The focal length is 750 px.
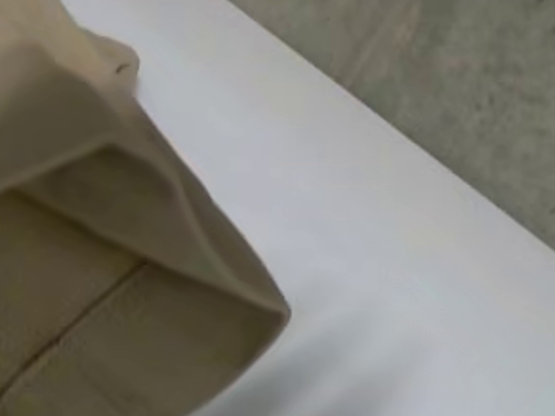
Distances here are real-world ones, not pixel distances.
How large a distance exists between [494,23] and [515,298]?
242mm

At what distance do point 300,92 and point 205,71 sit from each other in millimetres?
95

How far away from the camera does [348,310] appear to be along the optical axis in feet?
1.224

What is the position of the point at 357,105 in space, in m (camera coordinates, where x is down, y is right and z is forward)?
(-0.086, 0.068, 0.644)

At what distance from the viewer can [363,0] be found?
657mm

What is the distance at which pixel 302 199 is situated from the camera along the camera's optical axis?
44.5 centimetres

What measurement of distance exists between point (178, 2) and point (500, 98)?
27.6 centimetres

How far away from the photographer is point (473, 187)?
0.638 metres

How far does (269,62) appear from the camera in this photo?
2.042 ft

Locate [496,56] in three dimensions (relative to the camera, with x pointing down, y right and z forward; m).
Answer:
(-0.122, 0.176, 0.610)

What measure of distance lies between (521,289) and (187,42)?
0.295m

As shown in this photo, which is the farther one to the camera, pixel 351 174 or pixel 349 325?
pixel 351 174

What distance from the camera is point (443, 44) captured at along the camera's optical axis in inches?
24.81

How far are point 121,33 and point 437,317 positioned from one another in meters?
0.281

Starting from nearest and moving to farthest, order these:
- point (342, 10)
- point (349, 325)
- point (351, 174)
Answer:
point (349, 325) → point (351, 174) → point (342, 10)

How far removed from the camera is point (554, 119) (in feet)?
1.959

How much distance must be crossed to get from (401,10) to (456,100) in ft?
0.294

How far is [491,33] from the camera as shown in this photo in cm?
60.9

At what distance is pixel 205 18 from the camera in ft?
2.077

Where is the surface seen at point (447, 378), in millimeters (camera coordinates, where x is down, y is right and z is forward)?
(83, 82, 365)

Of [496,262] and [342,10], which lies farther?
[342,10]

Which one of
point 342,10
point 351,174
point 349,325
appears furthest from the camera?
point 342,10
